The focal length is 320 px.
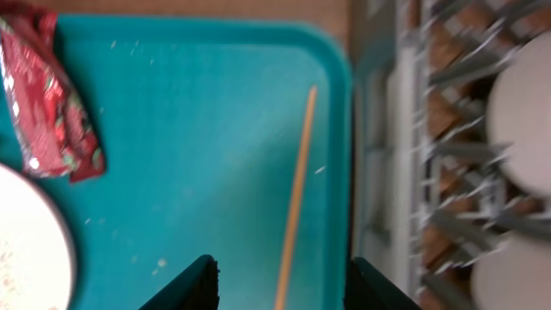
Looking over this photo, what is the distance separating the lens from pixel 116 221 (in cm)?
26.6

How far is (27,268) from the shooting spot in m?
0.260

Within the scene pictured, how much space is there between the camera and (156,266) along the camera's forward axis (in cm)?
26.7

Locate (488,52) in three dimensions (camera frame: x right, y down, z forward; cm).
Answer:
(15.1, -7.3, 22.1)

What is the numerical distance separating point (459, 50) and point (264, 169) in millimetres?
181

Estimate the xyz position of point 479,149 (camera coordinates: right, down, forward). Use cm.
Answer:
(14.4, -0.4, 22.0)

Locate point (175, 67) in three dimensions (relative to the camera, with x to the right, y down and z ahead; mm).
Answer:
(-81, -71, 260)

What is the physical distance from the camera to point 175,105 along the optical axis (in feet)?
0.857

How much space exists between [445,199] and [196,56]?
0.230 meters

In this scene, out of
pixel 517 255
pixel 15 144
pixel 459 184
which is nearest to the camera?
pixel 517 255

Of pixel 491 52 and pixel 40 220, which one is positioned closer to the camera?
pixel 491 52

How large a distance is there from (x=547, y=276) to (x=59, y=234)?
0.337 m

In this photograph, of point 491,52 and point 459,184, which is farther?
point 459,184

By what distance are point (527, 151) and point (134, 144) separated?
280 millimetres

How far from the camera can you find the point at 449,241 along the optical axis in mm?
260

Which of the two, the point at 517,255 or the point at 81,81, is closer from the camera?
the point at 517,255

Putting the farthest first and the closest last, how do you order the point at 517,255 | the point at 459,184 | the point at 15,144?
the point at 15,144 → the point at 459,184 → the point at 517,255

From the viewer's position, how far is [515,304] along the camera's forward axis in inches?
7.61

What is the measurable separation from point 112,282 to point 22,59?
0.184 meters

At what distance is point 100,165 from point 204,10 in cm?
15.0

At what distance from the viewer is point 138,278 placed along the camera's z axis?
0.879 feet

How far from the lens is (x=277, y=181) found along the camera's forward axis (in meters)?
0.262

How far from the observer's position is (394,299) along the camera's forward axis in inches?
2.60
